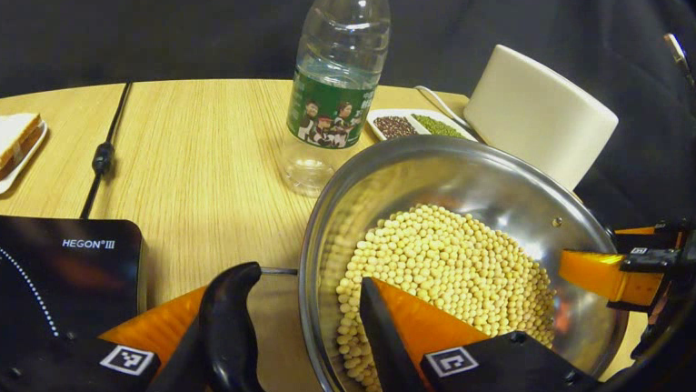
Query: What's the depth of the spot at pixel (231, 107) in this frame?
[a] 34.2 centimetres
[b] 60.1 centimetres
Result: [a] 34.2 centimetres
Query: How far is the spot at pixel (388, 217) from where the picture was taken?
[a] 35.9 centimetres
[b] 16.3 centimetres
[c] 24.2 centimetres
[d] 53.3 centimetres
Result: [c] 24.2 centimetres
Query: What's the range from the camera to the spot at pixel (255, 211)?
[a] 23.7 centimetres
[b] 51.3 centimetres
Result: [a] 23.7 centimetres
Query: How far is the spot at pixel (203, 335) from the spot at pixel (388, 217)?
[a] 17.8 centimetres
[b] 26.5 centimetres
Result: [a] 17.8 centimetres
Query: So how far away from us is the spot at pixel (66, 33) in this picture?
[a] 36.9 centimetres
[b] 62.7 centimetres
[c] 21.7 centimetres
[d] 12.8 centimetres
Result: [c] 21.7 centimetres
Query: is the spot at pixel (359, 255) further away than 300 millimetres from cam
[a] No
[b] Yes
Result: [a] No
